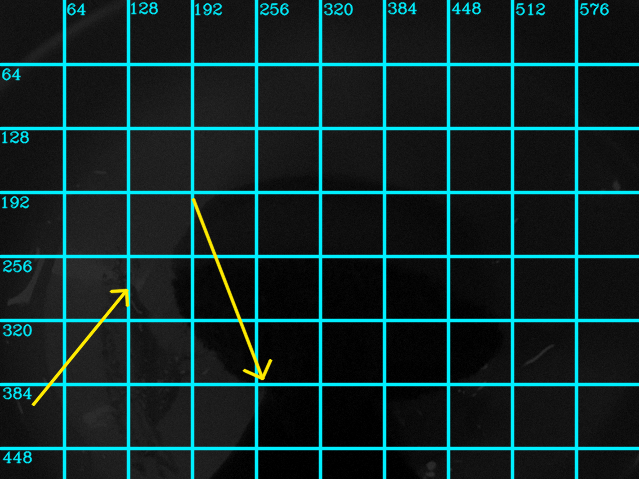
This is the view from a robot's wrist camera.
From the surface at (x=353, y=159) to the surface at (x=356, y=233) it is 1.7 cm.
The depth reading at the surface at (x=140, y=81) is 7.9 cm.
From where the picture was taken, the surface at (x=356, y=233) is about 8.0 cm away.
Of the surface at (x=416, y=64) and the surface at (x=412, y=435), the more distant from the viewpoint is the surface at (x=412, y=435).
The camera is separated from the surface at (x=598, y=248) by 9.6 cm.
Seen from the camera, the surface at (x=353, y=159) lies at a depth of 8.7 cm.
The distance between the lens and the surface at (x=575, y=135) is 8.5 cm.
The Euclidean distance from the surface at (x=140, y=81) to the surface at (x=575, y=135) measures 8.4 cm.
